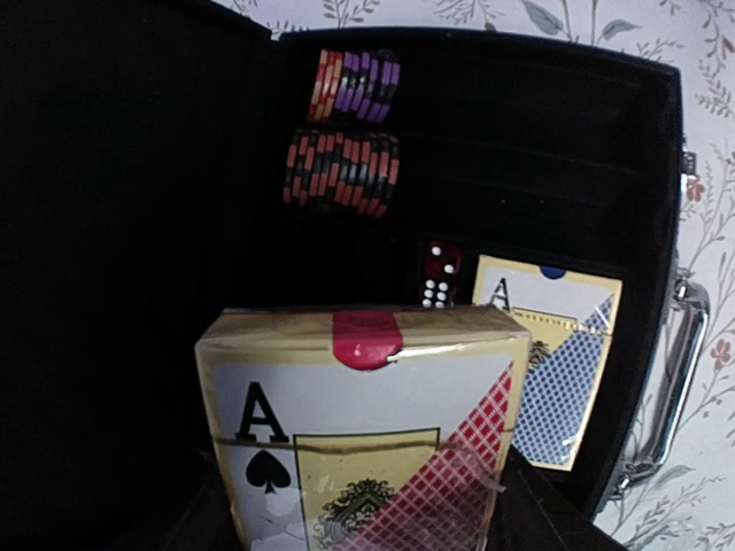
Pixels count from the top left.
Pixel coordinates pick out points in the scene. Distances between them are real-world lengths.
d(the spot at (x=342, y=423), the spot at (x=216, y=326)): 3.0 centimeters
distance camera to the spot at (x=342, y=423): 6.8 centimeters
the spot at (x=216, y=326) depth estimate: 7.0 centimeters
distance from the spot at (x=66, y=181) to the spot at (x=171, y=63): 7.3 centimeters
distance from the spot at (x=639, y=129) to the spot at (x=78, y=53): 24.5 centimeters
nearest pick (the spot at (x=171, y=63), the spot at (x=66, y=181)): the spot at (x=66, y=181)
depth reading for the spot at (x=639, y=129): 14.0 centimeters
the spot at (x=63, y=355)/the spot at (x=78, y=53) farther from lens: the spot at (x=63, y=355)
